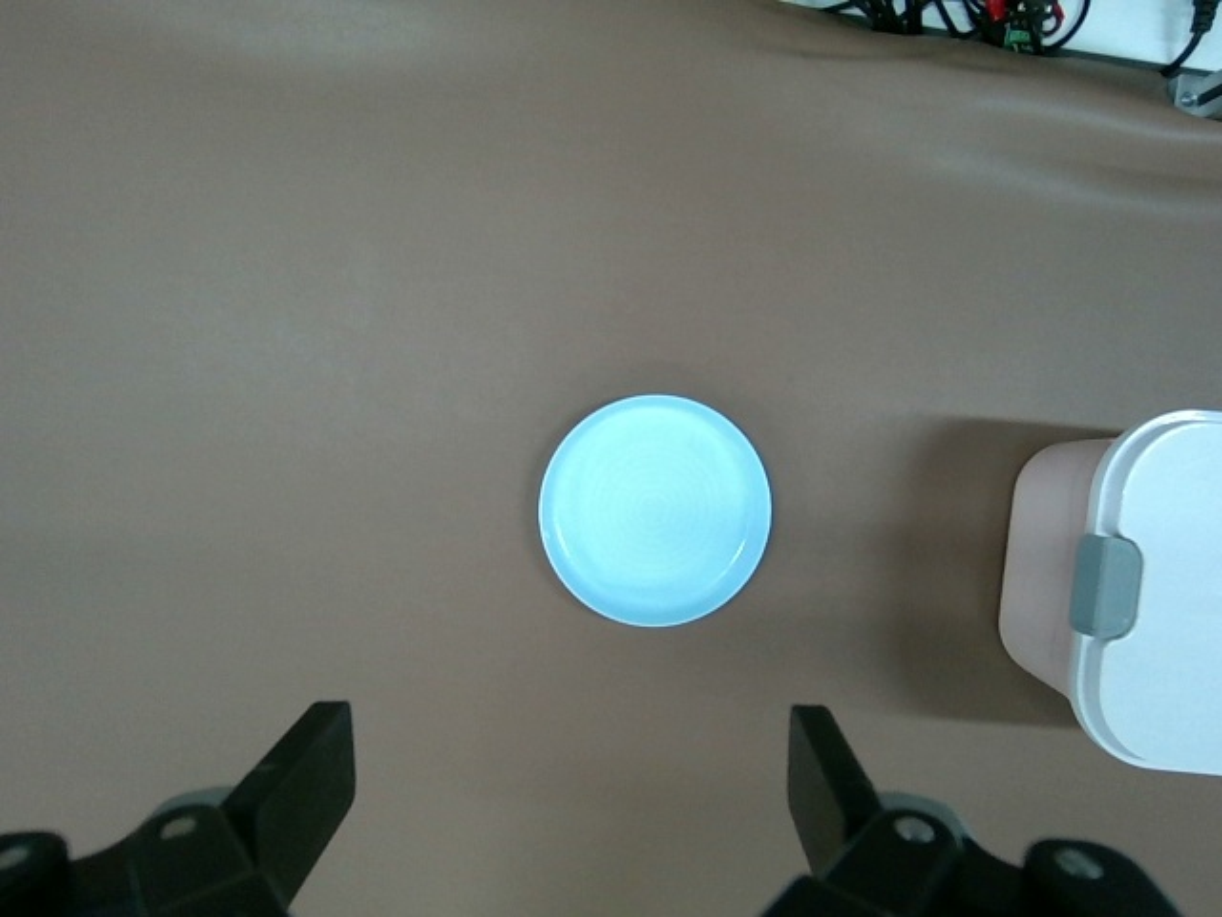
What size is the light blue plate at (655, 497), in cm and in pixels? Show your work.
True size ~ 18.6 cm
Edges: (539, 511), (770, 511)
Size in pixels = 770 - 539 = 231 px
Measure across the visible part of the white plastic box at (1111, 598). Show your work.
True size ~ 20.4 cm
Edges: (1111, 442), (1111, 751)
Size in pixels = 751 - 442 = 309 px
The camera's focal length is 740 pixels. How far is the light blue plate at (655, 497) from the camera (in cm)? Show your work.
Distance = focal length * true size / size in pixels = 740 * 18.6 / 231 = 59.6 cm
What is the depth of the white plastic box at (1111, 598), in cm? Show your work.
Distance = focal length * true size / size in pixels = 740 * 20.4 / 309 = 48.9 cm
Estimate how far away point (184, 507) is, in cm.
59.0
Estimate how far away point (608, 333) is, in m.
0.602
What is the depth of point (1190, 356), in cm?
62.8
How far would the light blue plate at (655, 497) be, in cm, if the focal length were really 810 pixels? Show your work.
Distance = focal length * true size / size in pixels = 810 * 18.6 / 231 = 65.2 cm
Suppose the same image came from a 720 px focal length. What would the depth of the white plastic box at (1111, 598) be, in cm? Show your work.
Distance = focal length * true size / size in pixels = 720 * 20.4 / 309 = 47.5 cm
